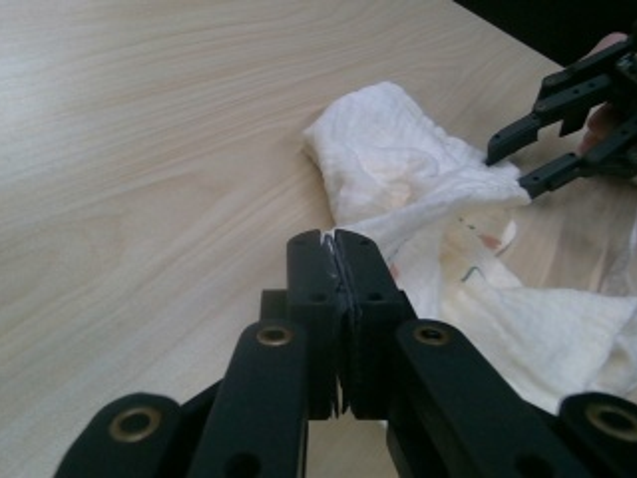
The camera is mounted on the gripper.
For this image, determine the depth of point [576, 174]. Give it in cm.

29.0

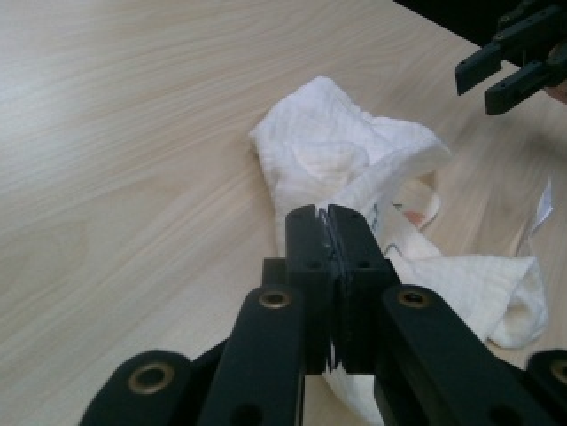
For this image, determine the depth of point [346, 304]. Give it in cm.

7.9

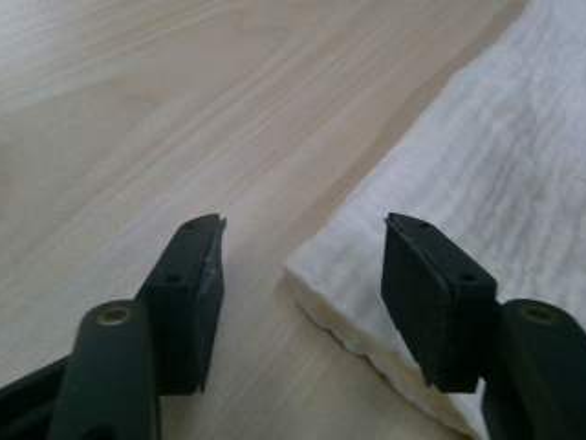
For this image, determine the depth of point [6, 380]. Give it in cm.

9.6

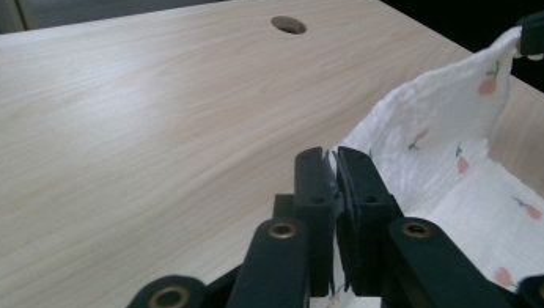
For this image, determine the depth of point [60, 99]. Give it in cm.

28.4

